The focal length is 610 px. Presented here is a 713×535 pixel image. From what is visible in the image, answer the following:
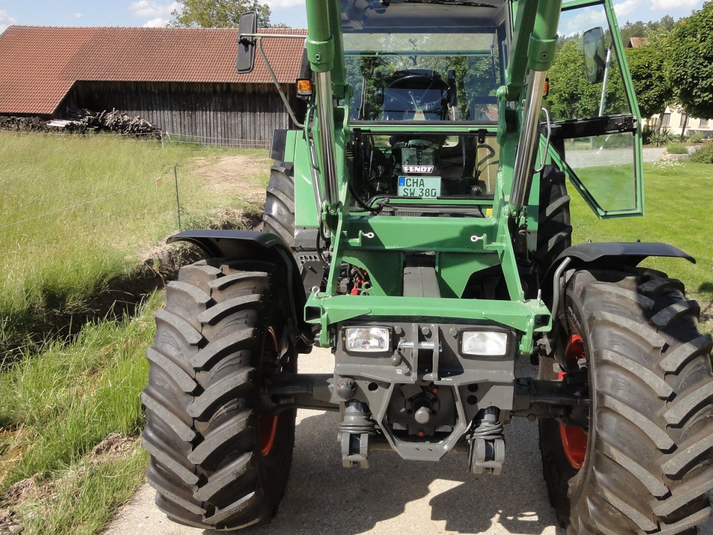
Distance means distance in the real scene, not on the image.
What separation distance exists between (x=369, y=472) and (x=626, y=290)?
5.91 feet

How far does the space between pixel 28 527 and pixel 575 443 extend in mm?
2808

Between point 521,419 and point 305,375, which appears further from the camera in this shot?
point 521,419

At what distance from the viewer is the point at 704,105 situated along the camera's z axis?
23835 mm

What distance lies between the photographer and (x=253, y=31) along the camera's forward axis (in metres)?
3.42

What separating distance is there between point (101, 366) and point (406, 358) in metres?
3.09

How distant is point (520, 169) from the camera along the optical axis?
10.2 ft

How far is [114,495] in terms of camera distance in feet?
10.6

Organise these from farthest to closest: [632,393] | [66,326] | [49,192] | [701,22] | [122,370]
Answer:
[701,22] > [49,192] > [66,326] > [122,370] > [632,393]

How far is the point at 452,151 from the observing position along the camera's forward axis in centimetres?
417

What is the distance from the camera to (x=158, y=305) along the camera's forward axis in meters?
6.01

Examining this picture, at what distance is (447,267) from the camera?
3633 millimetres

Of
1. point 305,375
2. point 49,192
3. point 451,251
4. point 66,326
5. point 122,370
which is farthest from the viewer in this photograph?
point 49,192

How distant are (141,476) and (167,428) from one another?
97cm

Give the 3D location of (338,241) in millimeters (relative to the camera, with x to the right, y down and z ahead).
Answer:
(-99, -145, 3336)

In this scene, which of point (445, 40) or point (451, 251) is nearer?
point (451, 251)

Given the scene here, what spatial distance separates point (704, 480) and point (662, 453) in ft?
0.64

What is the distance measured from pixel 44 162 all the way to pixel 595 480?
1160cm

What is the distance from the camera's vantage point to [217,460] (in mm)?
2652

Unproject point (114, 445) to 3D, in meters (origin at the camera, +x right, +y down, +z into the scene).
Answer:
(-1.49, 1.09, 3.73)

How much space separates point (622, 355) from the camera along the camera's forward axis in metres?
2.53

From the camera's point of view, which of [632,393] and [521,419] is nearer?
[632,393]

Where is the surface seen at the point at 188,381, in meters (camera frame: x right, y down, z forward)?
(-0.73, 0.50, 2.65)
